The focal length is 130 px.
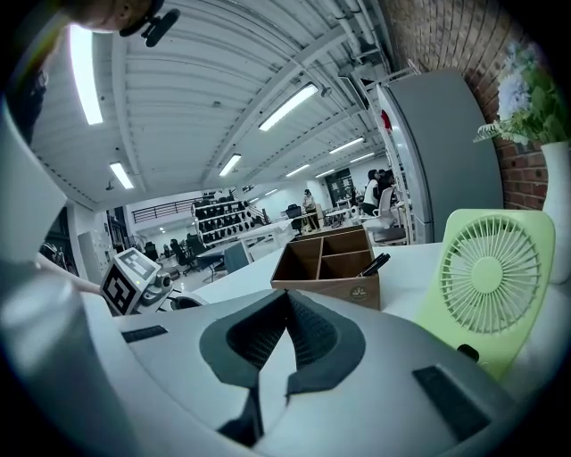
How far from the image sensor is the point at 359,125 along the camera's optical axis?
297.0cm

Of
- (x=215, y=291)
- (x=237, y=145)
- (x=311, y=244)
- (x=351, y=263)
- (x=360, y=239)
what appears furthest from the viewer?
(x=237, y=145)

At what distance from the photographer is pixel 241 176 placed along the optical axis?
437.5cm

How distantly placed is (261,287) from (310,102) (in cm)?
312.1

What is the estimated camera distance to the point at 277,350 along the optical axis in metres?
0.163

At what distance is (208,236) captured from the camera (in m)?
4.137

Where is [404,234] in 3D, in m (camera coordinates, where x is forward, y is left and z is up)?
(1.142, -1.213, -0.104)

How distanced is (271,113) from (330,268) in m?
2.464

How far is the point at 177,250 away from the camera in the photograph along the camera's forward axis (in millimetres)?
3638

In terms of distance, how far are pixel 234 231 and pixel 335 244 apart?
4791 millimetres

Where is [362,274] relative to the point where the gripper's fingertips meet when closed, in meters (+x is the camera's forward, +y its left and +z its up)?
(0.079, -0.123, -0.024)

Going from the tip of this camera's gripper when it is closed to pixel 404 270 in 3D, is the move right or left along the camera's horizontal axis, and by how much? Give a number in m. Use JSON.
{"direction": "right", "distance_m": 0.271}

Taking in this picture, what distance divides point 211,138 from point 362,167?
4421 millimetres

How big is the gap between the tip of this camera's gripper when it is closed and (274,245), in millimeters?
1674

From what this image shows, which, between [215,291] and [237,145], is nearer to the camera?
[215,291]

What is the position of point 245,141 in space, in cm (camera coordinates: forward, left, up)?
(293.0, 99.9, 201.2)

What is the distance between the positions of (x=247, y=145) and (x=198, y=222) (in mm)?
2808

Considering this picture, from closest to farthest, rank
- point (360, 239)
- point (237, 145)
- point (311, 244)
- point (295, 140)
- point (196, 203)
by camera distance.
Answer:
point (360, 239) < point (311, 244) < point (237, 145) < point (295, 140) < point (196, 203)

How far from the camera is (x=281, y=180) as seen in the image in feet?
14.258

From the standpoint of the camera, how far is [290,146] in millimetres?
3694

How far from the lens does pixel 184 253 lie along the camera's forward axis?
3.747 m

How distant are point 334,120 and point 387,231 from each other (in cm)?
288.9

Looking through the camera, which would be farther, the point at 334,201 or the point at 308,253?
the point at 334,201

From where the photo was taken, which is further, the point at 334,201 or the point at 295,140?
the point at 334,201

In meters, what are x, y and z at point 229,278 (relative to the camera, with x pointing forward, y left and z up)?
(0.512, 0.235, -0.221)

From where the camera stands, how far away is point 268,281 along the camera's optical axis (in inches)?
16.05

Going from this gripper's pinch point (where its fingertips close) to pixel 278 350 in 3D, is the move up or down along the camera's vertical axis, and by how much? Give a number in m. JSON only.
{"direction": "down", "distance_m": 0.139}
